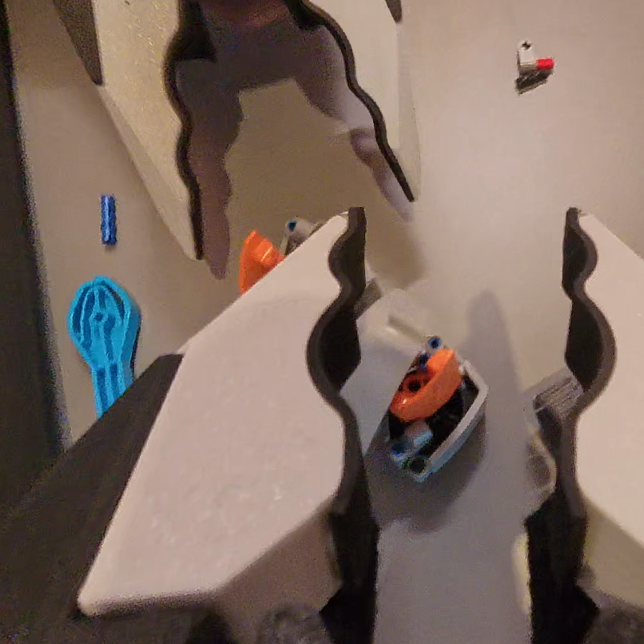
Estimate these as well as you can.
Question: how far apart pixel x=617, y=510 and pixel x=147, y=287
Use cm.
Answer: Pixel x=617, y=510 and pixel x=147, y=287 sit about 26.1 cm from each other.

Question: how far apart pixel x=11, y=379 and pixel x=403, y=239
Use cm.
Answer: Pixel x=11, y=379 and pixel x=403, y=239 sit about 16.2 cm from each other.

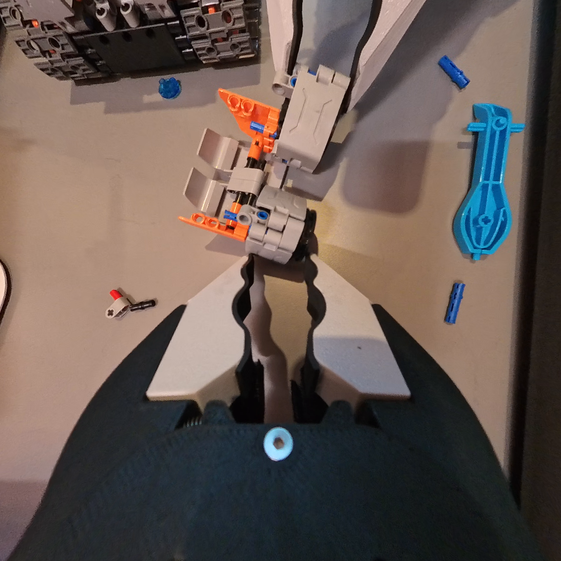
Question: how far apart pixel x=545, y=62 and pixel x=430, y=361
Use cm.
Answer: Pixel x=545, y=62 and pixel x=430, y=361 sit about 21.5 cm from each other.

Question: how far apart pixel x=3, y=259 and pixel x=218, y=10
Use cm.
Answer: Pixel x=3, y=259 and pixel x=218, y=10 sit about 23.4 cm from each other.

